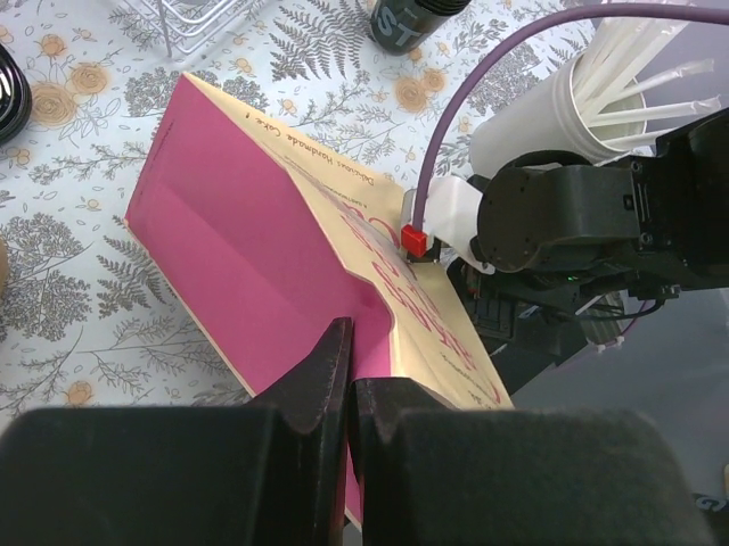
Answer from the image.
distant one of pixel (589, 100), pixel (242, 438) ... pixel (589, 100)
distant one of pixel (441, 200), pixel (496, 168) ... pixel (496, 168)
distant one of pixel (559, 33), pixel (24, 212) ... pixel (559, 33)
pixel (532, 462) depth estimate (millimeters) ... 31
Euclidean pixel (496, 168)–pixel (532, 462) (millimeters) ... 534
